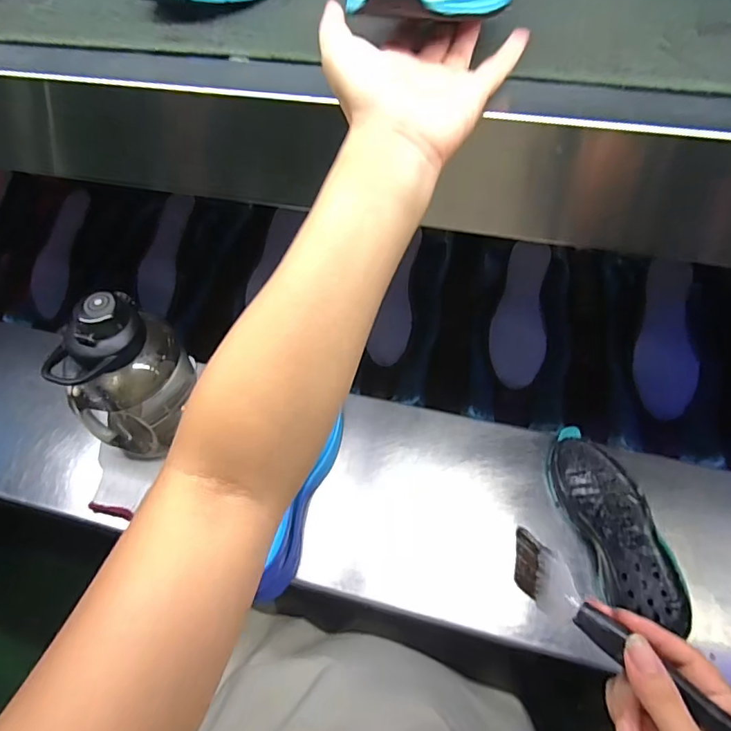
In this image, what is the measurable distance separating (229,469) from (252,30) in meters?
0.35

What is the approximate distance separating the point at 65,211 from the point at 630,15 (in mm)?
791

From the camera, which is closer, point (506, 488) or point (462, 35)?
point (462, 35)

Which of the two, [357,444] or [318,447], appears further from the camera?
[357,444]

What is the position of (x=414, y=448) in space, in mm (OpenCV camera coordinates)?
(56, 99, 622)

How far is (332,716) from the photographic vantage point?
45.9cm

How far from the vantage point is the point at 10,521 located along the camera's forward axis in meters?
1.02

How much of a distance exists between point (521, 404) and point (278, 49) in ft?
1.91

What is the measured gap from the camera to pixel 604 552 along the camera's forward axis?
1.781 feet

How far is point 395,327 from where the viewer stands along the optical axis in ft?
2.42

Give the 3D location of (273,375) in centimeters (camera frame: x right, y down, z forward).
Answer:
(-4.7, 0.4, 23.9)

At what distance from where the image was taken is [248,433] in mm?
235

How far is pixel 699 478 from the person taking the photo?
0.59 meters

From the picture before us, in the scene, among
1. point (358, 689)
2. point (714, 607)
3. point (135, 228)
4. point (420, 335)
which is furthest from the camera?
point (135, 228)

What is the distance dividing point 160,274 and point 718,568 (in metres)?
0.81

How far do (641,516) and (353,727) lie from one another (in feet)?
1.19

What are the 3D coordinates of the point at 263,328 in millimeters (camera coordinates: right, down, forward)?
(-53, -19, 244)

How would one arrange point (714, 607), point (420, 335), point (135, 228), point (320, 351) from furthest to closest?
point (135, 228), point (420, 335), point (714, 607), point (320, 351)

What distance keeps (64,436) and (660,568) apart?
0.69 metres

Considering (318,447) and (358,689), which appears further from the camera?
(358,689)

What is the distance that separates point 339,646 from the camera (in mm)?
536

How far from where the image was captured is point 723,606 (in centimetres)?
55.1

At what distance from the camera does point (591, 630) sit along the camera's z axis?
318 mm
